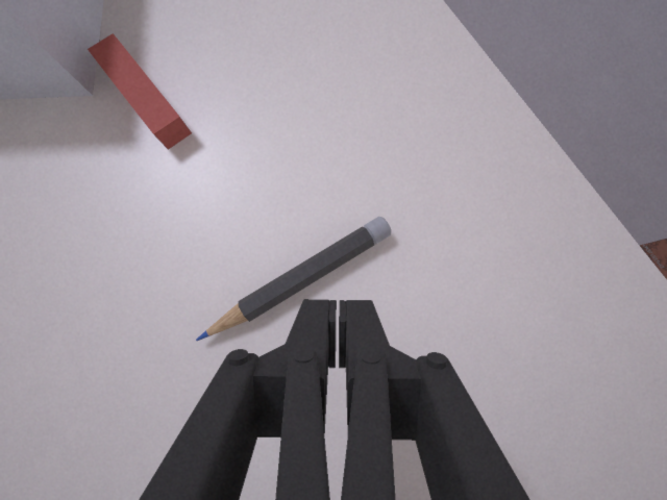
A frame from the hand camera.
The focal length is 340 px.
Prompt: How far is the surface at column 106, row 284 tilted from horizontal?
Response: 0°.

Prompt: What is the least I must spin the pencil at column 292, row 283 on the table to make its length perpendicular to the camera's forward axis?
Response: 32°.

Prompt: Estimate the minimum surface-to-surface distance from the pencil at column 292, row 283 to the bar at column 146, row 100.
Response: 8.8cm.

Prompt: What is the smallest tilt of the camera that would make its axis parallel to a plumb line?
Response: 12°.

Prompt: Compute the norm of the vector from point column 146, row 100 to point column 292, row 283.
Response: 11.4cm.

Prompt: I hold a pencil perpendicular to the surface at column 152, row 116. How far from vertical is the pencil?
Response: 0°.

